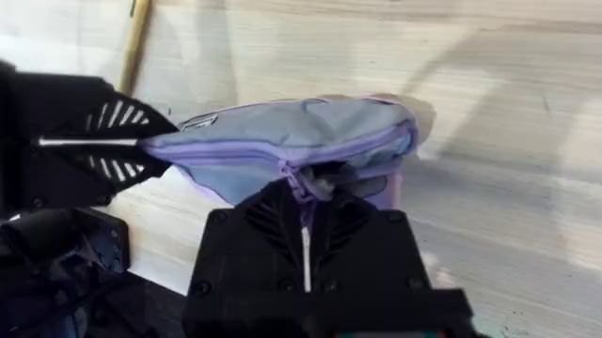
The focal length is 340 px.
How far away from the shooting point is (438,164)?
0.841 feet

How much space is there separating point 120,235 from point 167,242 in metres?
0.065

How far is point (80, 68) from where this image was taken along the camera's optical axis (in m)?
0.376

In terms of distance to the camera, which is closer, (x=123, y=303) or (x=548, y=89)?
(x=548, y=89)

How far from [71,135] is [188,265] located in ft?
0.696

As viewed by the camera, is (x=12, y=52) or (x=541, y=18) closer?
(x=541, y=18)

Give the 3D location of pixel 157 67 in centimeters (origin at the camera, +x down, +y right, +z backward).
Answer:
(-9.5, -14.4, -33.5)

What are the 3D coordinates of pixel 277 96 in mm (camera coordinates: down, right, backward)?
(-58, -23, -294)

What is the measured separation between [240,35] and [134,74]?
5.18 inches

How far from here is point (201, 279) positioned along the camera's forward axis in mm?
117

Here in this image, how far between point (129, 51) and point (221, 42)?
0.339ft

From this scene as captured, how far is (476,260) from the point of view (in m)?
0.263

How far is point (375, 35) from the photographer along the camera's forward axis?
0.824ft

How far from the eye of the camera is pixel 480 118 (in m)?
0.238

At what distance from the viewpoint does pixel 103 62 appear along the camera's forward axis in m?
0.360

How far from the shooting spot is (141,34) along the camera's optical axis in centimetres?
33.2

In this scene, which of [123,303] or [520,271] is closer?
[520,271]
